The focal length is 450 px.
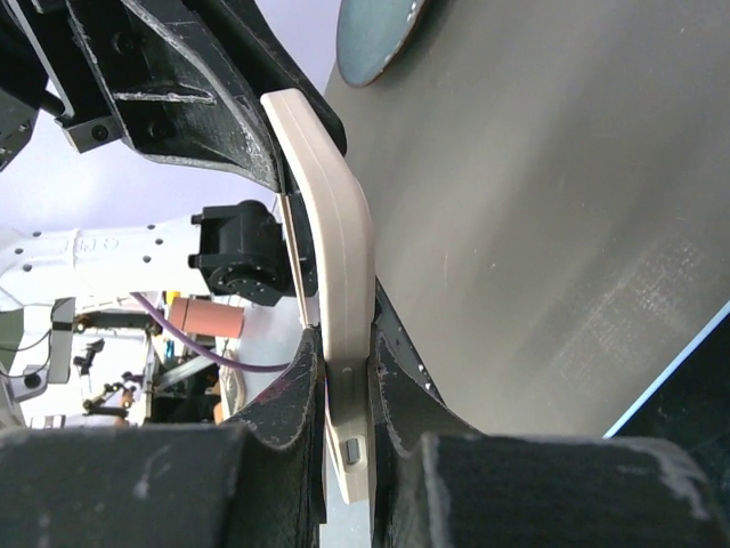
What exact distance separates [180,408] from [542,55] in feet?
9.753

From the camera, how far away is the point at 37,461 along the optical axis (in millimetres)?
32

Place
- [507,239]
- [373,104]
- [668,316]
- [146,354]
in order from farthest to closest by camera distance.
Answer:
[146,354], [373,104], [507,239], [668,316]

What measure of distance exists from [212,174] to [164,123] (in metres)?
0.572

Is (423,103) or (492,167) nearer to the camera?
(492,167)

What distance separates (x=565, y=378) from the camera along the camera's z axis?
0.239 metres

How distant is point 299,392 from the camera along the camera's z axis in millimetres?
92

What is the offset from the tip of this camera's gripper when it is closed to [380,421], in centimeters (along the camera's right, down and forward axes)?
(0.6, 0.5, -7.1)

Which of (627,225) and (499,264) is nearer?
(627,225)

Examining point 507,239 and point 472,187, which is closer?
point 507,239

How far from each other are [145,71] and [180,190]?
0.589 m

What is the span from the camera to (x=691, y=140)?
195mm

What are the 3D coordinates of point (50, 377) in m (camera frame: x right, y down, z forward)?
(-0.538, 0.170, 0.757)

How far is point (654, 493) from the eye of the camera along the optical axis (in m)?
0.031

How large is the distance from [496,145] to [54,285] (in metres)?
0.396

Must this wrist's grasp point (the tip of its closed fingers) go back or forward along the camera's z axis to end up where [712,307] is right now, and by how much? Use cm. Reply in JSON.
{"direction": "forward", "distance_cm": 3.2}

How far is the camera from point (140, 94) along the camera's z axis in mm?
156

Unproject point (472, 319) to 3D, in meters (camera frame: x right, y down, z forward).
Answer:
(0.074, 0.028, 0.309)

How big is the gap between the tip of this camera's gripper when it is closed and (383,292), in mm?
268

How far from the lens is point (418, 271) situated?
0.373 metres

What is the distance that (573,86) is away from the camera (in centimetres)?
25.4

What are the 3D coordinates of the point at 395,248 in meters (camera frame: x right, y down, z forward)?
(0.028, -0.027, 0.409)

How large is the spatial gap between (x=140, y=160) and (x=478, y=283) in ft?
1.851

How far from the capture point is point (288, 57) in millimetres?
141

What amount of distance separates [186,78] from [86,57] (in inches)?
1.92

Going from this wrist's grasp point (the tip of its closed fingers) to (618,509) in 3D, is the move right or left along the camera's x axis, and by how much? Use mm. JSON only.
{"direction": "right", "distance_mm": 21}

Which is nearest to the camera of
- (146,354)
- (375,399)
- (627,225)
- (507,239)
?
(375,399)
